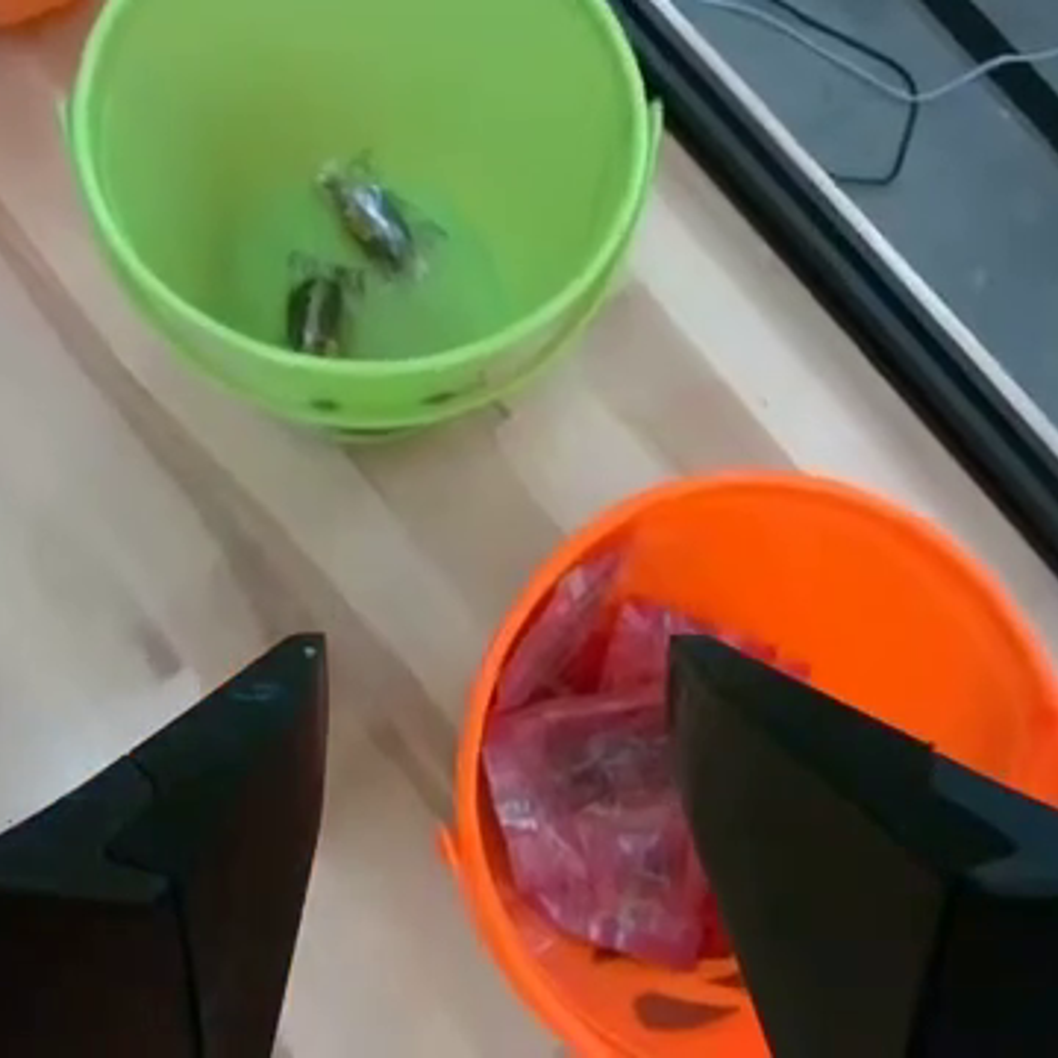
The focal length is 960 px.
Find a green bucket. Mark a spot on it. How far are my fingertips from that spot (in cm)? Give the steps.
Where the fingertips would meet: at (522, 692), depth ≈ 10.9 cm
Green bucket: at (477, 92), depth ≈ 30.8 cm
Ahead = object depth − fingertip depth = 30.8 − 10.9 = 19.9 cm
Right of the fingertips ≈ 0.5 cm
Down from the fingertips ≈ -15.9 cm
Distance = √(ahead² + right² + down²) = √(19.9² + 0.5² + (-15.9)²) = 25.5 cm
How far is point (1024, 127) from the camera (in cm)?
140.9
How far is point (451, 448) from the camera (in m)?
0.35
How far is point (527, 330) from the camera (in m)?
0.23
